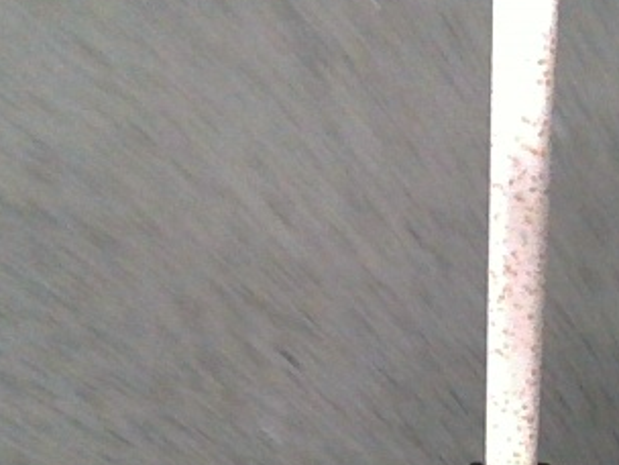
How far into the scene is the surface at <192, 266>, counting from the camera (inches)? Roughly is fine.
Approx. 9 inches

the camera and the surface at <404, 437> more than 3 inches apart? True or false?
True

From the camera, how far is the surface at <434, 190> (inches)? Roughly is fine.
Approx. 8 inches

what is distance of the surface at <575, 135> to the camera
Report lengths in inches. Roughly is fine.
Approx. 8 inches

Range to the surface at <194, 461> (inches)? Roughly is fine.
Approx. 8 inches

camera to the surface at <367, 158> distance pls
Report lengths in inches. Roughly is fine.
Approx. 9 inches

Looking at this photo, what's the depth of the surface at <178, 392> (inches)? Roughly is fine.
Approx. 9 inches

